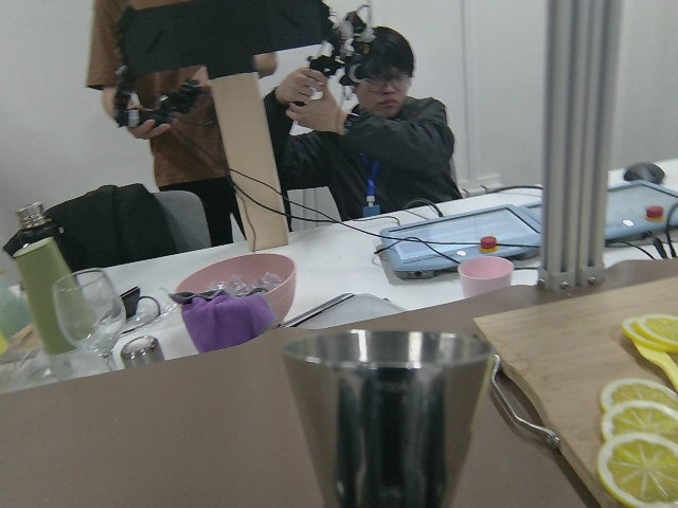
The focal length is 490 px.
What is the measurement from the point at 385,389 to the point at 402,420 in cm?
1.1

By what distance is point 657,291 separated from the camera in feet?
1.675

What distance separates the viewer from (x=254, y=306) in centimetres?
69.1

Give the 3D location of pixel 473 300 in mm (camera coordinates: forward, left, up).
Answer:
(588, -159, -52)

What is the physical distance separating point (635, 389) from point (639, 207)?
0.700 metres

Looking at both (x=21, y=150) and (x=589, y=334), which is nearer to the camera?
(x=589, y=334)

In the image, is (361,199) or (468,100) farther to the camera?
(468,100)

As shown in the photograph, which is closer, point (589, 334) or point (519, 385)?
point (519, 385)

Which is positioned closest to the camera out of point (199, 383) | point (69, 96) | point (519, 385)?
point (519, 385)

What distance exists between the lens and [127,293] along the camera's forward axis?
89.6cm

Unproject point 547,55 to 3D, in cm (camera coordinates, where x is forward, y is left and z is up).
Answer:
(48.3, -20.4, 19.8)

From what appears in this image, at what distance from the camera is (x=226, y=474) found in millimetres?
402

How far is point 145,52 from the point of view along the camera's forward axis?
3.302ft

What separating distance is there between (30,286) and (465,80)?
2236 millimetres

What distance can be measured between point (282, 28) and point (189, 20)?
18.6 centimetres

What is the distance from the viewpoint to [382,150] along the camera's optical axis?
1.247 m

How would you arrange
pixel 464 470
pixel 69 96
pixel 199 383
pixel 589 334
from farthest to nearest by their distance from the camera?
pixel 69 96 → pixel 199 383 → pixel 589 334 → pixel 464 470

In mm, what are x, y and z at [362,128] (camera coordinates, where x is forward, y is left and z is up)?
(1215, -57, 317)

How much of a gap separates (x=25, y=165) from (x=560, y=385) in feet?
8.370

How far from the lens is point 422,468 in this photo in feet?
0.480

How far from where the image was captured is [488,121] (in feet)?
8.164

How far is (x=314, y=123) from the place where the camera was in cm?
118.5

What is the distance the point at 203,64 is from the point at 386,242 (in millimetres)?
531
